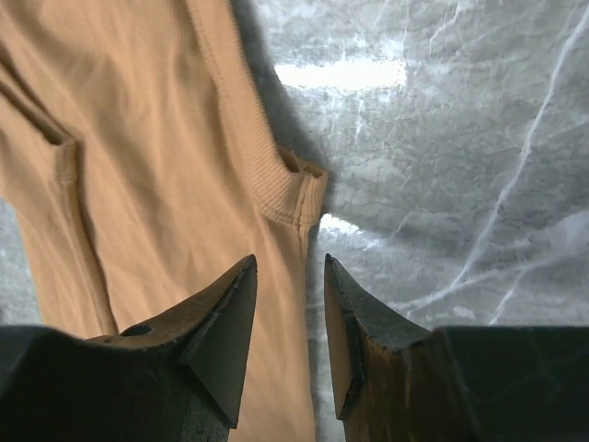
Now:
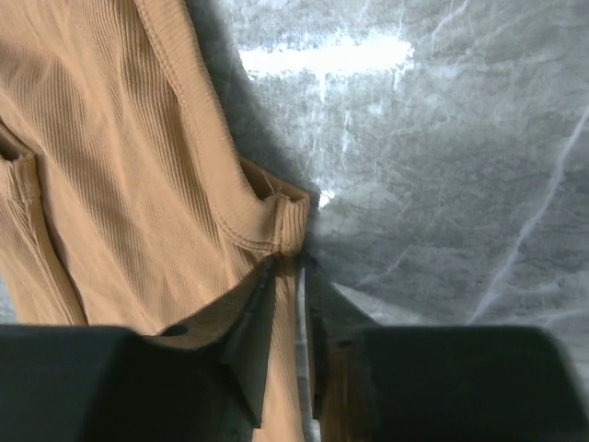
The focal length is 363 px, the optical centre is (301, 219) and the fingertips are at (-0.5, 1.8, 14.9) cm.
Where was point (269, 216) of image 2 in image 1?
[294, 191]
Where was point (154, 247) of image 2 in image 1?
[182, 223]
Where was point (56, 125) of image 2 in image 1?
[104, 113]
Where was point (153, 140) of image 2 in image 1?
[194, 125]
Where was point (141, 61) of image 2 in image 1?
[189, 57]
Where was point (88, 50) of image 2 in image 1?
[144, 47]
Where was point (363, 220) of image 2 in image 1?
[372, 192]
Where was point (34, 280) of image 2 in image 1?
[61, 259]
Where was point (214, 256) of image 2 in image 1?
[239, 229]
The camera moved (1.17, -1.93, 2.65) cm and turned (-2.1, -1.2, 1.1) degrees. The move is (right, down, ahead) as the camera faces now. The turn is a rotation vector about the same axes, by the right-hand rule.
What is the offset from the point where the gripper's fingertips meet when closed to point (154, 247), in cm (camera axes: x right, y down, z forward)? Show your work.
Match in image 1: (182, 223)
Lens distortion: small
Without the rotation = (182, 223) rotated by (2.1, 1.2, -1.1) degrees = (190, 212)
Disparity in x = 190 - 154 = 36 px
Pixels from centre = 190 - 301 = -111 px
Depth = (focal length * move right - pixels from centre * move ahead) / disparity = (363 * 1.17 - (-111) * 2.65) / 36 = (424.71 - (-294.15)) / 36 = 718.86 / 36 = 20.0 cm
Right of the camera = (x - centre x) * depth / focal length = (154 - 301) * 20.0 / 363 = -8.1 cm
Down from the camera = (y - centre y) * depth / focal length = (247 - 219) * 20.0 / 363 = 1.5 cm
From the fingertips = (right, down, depth) - fingertips = (-8.1, 1.5, 20.0) - (-0.5, 1.8, 14.9) = (-7.6, -0.3, 5.1) cm
If I closed now, would that point be between the fingertips? no
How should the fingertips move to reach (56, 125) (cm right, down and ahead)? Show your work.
Match in image 1: (104, 113)
Lens distortion: small
Without the rotation = (104, 113) rotated by (2.1, 1.2, -1.1) degrees = (109, 103)
Disparity in x = 109 - 56 = 53 px
Pixels from centre = 109 - 301 = -192 px
Depth = (focal length * move right - pixels from centre * move ahead) / disparity = (363 * 1.17 - (-192) * 2.65) / 53 = (424.71 - (-508.8)) / 53 = 933.51 / 53 = 17.6 cm
Right of the camera: about -12.1 cm
Down from the camera: about -4.6 cm
From the fingertips = (right, down, depth) - fingertips = (-12.1, -4.6, 17.6) - (-0.5, 1.8, 14.9) = (-11.6, -6.4, 2.7) cm
If I closed now, would that point be between the fingertips? no
